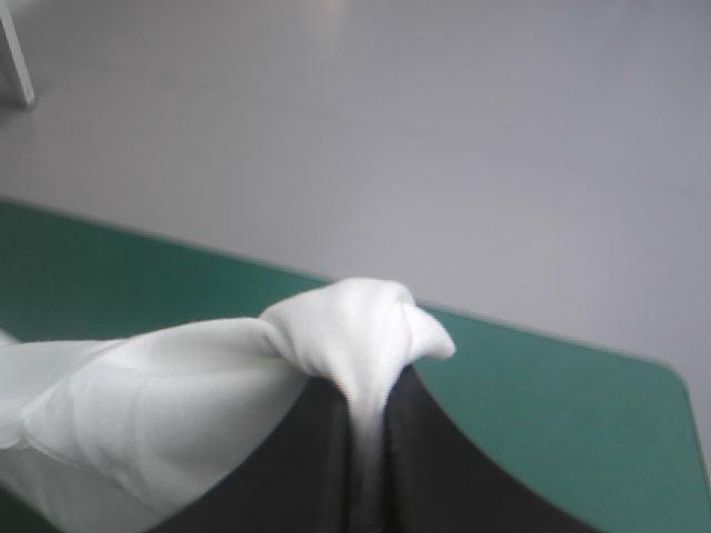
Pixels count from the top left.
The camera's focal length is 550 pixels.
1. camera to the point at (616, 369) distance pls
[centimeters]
Roughly 68.0 cm
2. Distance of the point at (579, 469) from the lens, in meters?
Roughly 0.583 m
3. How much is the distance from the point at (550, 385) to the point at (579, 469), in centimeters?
Roughly 9.8 cm
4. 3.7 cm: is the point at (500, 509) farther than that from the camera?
Yes
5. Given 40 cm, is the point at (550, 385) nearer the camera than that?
No
